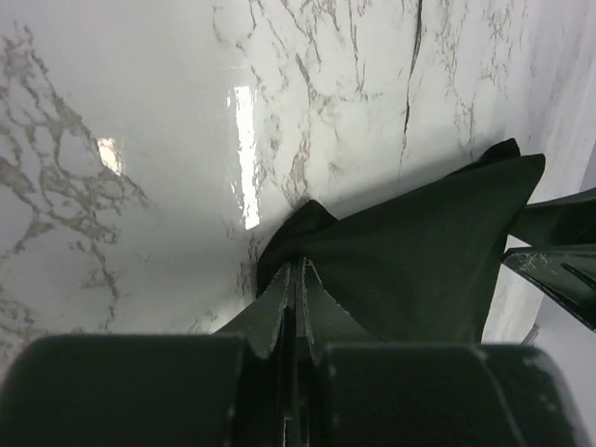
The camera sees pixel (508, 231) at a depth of 29.5 centimetres.
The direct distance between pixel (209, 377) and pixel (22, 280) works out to 8.5 centimetres.
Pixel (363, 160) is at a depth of 17.2 centimetres.
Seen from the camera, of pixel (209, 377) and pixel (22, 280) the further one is pixel (22, 280).
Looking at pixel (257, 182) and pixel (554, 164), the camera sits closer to pixel (257, 182).
